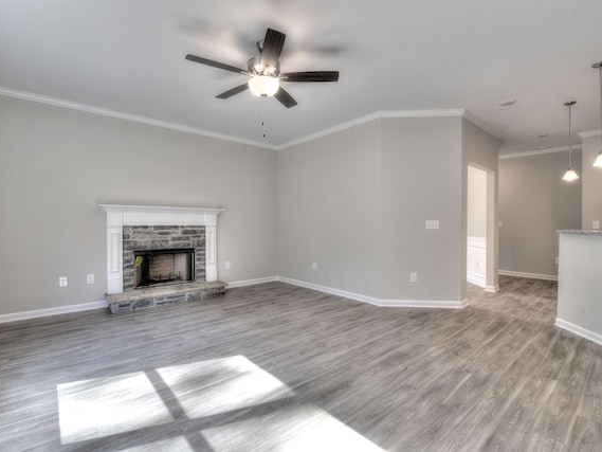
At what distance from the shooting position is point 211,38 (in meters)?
2.64

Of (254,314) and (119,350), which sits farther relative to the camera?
(254,314)

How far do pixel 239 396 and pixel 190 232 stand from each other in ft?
11.3

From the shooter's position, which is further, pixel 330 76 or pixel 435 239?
pixel 435 239

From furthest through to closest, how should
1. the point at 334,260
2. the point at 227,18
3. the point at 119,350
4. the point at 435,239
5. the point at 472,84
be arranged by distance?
the point at 334,260 > the point at 435,239 > the point at 472,84 > the point at 119,350 > the point at 227,18

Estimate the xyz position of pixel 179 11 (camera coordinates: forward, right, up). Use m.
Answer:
(2.30, -0.94, 1.66)

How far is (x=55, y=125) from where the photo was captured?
3.92 meters

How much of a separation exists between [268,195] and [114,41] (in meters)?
3.77

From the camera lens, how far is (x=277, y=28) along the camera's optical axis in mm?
2482

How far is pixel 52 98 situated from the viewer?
151 inches

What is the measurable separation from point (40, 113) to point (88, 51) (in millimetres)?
1702

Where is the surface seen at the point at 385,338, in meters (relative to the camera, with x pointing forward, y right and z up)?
(3.16, 0.89, -1.18)

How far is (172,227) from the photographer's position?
15.9ft

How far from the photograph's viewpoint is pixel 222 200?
5.50 m

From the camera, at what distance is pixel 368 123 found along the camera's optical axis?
458 cm

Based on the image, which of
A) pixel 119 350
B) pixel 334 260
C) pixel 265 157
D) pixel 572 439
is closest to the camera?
pixel 572 439

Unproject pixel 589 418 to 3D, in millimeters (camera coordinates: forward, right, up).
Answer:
(1899, 1808, -1206)

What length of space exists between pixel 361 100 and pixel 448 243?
2340 millimetres

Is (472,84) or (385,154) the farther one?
(385,154)

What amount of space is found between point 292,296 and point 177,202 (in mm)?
2467

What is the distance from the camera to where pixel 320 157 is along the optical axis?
17.6 feet

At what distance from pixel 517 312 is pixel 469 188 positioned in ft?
9.94

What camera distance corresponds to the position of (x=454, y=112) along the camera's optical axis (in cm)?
423
